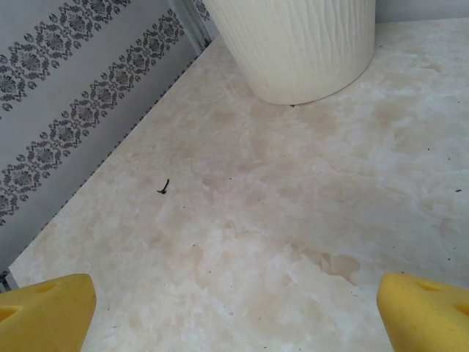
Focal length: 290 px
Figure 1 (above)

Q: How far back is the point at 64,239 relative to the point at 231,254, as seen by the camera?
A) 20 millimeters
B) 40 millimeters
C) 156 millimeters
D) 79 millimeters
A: C
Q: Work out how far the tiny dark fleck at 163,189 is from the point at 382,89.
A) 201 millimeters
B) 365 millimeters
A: B
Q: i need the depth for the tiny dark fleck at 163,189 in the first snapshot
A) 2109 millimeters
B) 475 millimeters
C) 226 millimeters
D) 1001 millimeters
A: B
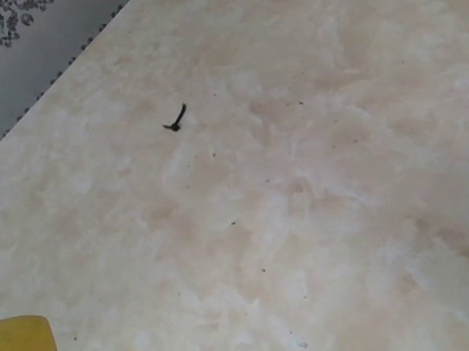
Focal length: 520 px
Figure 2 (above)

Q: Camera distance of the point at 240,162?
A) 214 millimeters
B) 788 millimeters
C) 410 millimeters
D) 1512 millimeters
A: C
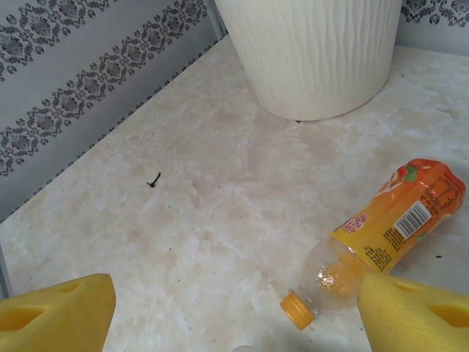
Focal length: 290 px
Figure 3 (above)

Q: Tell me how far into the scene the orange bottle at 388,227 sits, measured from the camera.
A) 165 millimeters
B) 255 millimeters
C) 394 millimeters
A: B
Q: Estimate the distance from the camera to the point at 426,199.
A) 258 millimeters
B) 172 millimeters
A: A
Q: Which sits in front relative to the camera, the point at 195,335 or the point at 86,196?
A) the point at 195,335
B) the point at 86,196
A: A
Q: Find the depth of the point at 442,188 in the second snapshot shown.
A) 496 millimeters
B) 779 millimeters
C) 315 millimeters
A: C
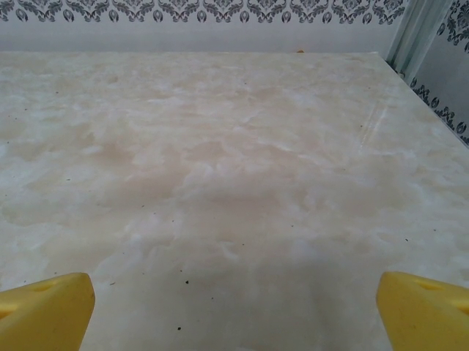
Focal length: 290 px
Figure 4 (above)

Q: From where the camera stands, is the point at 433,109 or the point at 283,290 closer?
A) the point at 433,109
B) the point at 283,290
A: B
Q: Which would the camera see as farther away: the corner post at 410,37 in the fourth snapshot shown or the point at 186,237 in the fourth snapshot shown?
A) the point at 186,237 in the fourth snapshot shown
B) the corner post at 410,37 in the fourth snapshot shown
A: B
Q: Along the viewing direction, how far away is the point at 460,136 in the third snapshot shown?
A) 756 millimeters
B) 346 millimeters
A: B
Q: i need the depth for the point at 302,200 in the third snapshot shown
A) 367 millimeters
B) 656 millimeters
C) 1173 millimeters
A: A
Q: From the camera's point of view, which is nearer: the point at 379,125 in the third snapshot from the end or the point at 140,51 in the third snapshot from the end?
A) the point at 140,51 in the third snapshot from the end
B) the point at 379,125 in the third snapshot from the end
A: B
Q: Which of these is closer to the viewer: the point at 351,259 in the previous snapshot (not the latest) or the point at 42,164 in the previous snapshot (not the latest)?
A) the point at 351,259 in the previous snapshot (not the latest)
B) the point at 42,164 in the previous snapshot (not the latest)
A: A
